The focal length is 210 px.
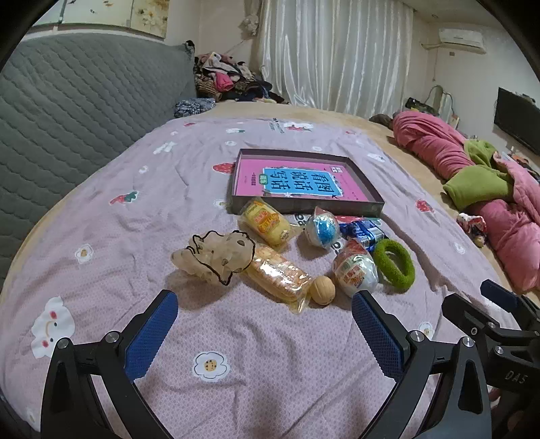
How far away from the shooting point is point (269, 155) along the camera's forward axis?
1.748ft

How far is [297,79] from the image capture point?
2.03 m

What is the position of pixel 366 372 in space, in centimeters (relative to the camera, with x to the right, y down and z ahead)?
(10.2, 14.5, 16.0)

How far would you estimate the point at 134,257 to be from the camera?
0.837 ft

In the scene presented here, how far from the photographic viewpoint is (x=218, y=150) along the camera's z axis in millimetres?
562

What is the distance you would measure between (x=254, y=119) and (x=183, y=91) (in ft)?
2.51

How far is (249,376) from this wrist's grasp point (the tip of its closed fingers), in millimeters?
109

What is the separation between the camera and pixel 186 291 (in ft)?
0.75

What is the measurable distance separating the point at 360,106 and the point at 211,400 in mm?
3212

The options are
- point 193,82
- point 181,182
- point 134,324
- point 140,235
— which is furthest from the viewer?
point 193,82

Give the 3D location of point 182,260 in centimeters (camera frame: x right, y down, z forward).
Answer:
(-8.4, 2.9, 19.5)

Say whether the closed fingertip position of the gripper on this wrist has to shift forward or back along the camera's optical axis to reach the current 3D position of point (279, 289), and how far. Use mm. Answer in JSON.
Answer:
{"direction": "forward", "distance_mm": 101}

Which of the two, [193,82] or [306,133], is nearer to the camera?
[306,133]

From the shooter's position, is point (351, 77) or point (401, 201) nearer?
point (401, 201)

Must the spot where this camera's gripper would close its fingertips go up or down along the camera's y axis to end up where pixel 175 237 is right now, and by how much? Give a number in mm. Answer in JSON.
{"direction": "up", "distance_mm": 26}

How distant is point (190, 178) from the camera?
439mm

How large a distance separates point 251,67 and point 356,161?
2.38 meters

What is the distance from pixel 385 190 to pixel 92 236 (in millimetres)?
650

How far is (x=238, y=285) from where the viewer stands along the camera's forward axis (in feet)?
0.80

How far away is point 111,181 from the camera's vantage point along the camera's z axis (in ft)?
1.32

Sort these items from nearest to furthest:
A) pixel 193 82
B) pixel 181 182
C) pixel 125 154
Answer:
pixel 181 182 → pixel 125 154 → pixel 193 82

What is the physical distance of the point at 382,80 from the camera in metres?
2.05

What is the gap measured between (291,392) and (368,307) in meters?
0.13

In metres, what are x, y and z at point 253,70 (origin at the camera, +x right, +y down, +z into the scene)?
(-0.168, -2.014, 2.032)

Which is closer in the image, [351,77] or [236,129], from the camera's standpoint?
[236,129]

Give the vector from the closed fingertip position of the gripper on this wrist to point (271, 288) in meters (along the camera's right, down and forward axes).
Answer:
(0.006, 0.032, 0.106)

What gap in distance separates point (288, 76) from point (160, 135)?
2.12 metres
